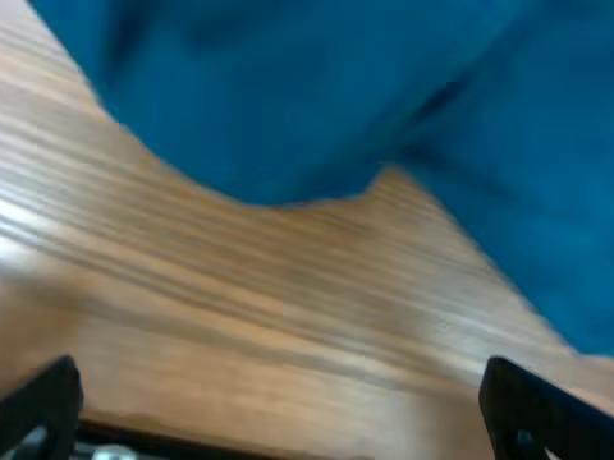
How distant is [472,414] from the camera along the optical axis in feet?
1.064

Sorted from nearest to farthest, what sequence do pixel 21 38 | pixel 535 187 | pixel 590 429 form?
pixel 590 429
pixel 21 38
pixel 535 187

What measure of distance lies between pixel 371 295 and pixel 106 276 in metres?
0.167

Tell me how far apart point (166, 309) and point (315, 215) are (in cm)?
11.1

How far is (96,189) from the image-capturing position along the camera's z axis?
0.227m

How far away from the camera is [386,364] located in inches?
11.66

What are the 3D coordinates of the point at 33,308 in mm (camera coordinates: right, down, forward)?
(-170, 49, 246)

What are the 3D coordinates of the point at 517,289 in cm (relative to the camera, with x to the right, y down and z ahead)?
(13.9, 4.0, 28.3)

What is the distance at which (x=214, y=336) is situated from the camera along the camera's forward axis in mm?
270

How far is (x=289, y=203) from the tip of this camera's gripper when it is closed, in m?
0.156

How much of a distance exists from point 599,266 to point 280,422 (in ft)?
0.786

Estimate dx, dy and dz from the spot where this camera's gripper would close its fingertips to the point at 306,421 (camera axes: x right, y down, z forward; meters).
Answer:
(0.006, 0.107, 0.210)

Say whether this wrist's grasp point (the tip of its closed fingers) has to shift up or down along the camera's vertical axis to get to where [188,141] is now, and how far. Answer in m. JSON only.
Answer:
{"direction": "up", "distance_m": 0.082}

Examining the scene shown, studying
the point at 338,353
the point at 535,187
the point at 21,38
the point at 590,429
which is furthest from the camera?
the point at 338,353

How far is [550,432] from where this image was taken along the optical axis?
0.076 meters

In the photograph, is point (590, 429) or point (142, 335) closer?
point (590, 429)

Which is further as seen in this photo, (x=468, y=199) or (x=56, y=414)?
(x=468, y=199)

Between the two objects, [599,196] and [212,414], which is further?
[212,414]

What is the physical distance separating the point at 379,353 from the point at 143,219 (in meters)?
0.180

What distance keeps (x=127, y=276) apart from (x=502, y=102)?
9.19 inches

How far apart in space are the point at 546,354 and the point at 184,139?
29.4 cm

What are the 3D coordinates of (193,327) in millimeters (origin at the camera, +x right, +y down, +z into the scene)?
(-74, 64, 266)

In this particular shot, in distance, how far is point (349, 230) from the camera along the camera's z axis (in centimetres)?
25.6

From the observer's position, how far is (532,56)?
8.56 inches

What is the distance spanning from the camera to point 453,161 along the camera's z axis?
23.0 cm

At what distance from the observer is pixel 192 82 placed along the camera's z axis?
20.8 centimetres

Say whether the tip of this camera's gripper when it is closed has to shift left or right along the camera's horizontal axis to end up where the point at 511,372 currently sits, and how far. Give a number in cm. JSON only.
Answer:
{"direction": "right", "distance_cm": 4.8}
